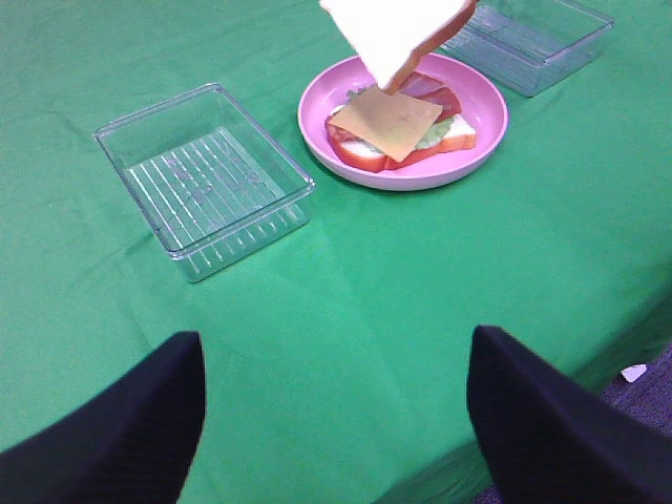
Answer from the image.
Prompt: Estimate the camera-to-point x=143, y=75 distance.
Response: 640 mm.

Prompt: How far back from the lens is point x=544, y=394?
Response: 87 mm.

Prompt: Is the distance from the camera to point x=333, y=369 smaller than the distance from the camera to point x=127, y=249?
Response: Yep.

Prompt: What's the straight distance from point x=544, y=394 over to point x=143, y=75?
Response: 653 mm.

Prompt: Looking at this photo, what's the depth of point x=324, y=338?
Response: 397 mm.

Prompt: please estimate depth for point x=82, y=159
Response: 543 mm.

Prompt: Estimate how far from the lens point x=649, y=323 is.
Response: 445 mm.

